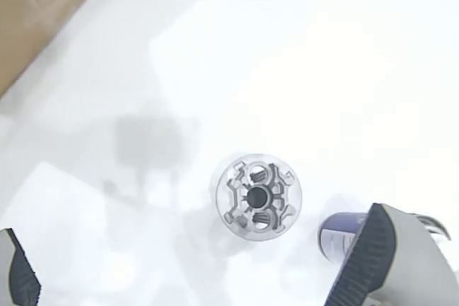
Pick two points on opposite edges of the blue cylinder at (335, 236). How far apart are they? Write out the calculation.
Actual size ≈ 4.3 cm
Edge pixels: (325, 257), (348, 212)
Size in the image = sqrt((348 - 325)^2 + (257 - 212)^2) = 51 px
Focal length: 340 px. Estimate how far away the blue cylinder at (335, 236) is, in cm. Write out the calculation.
Distance from the camera = focal length * actual size / size in the image = 340 * 4.3 / 51 = 28.7 cm
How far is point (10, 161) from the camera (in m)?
0.277
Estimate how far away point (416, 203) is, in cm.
30.0
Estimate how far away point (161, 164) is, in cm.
28.5
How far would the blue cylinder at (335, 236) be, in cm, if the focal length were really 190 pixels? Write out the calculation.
Distance from the camera = focal length * actual size / size in the image = 190 * 4.3 / 51 = 16.0 cm
